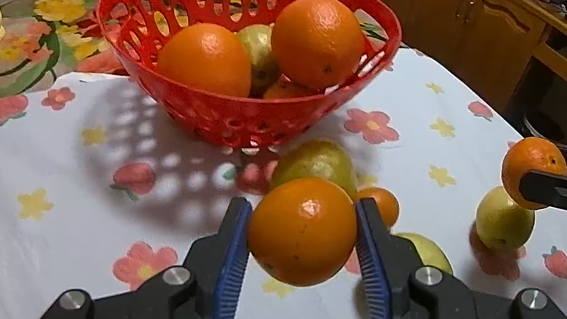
Grasp planning: width of the big orange near (304,226) in centimeters? Return JSON. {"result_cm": 3.6}
Measure the yellow fruit near (504,223) to the basket near (139,13), straight line. I need it in centimeters. Return JSON. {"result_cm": 35.5}
Give the depth of the big orange near (304,226) relative to the camera. I need it in centimeters. Return JSON. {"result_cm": 10.3}
Distance from camera: which is greater, the basket or the white flowered cloth? Return JSON. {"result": "basket"}
